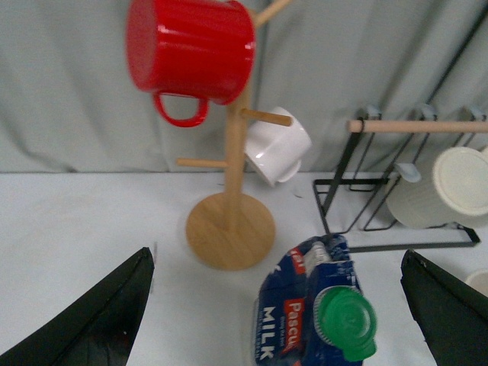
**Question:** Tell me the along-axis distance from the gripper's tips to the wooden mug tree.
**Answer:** 25.2 cm.

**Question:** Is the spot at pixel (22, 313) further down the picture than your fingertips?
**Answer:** Yes.

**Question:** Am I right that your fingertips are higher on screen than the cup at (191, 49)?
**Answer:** No.

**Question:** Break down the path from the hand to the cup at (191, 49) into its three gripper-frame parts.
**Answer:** 4.2 cm to the left; 4.9 cm up; 12.9 cm forward.

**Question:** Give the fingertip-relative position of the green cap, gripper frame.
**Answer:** 4.5 cm to the right; 6.9 cm down; 2.8 cm forward.

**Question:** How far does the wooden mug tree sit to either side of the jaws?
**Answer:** 2.7 cm to the left.

